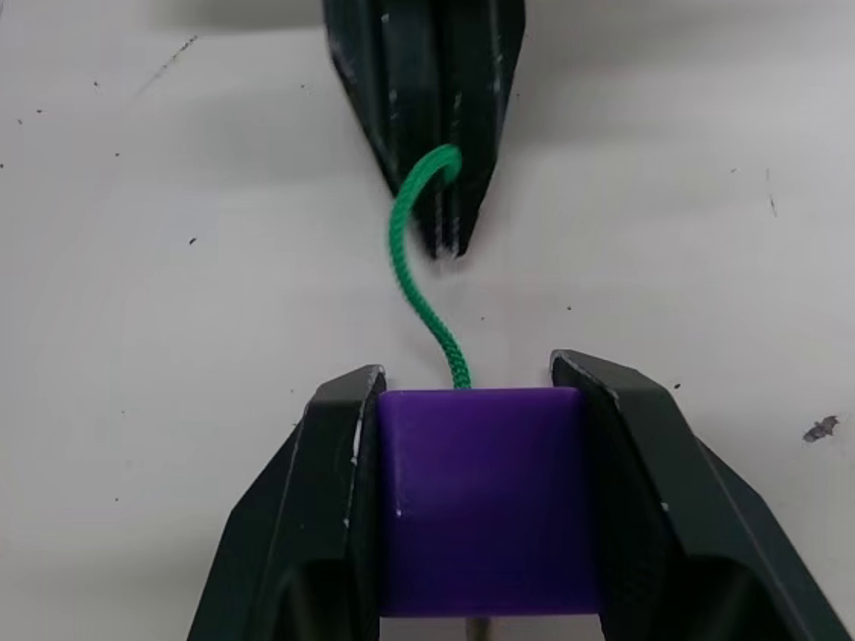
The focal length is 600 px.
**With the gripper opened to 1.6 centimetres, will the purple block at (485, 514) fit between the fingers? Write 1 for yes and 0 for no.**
0

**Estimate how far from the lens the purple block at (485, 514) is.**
7.6 centimetres

